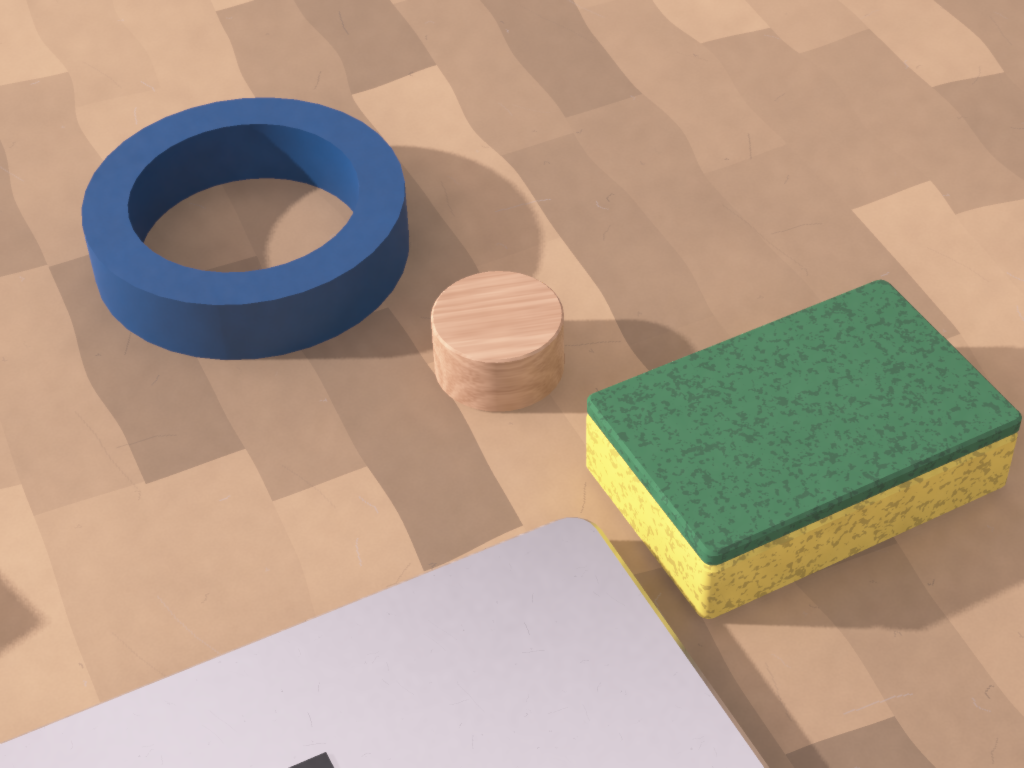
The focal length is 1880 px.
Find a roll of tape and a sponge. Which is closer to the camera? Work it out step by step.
Roll of tape: at (256, 298), depth ~ 58.2 cm
Sponge: at (798, 445), depth ~ 52.5 cm
Depths: 52.5 < 58.2
Closer: sponge
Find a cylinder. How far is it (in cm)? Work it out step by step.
Position in the image: (498, 340)
Edges: (497, 271), (497, 411)
Apparent size = 411 - 271 = 140 px
Real size ~ 4.5 cm
Depth = focal length * real size / apparent size = 1880 * 4.5 / 140 = 60.4 cm
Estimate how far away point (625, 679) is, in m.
0.493
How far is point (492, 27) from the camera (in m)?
0.722
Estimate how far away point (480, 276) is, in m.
0.589
